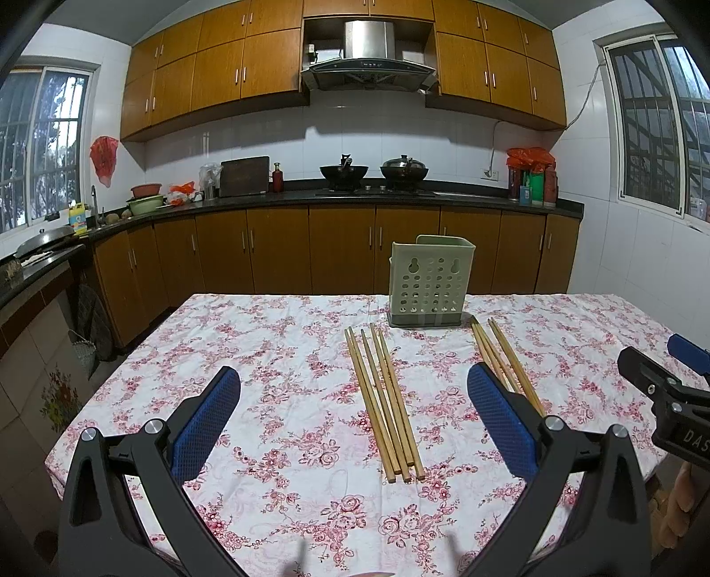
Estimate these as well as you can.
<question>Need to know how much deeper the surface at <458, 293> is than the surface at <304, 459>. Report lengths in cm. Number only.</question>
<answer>22</answer>
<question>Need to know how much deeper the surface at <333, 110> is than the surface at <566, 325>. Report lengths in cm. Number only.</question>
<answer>133</answer>
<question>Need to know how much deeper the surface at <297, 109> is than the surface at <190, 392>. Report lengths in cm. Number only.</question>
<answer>147</answer>
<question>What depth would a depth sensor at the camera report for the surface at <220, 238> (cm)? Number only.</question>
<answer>156</answer>
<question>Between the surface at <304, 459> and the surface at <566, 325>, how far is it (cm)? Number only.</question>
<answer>55</answer>
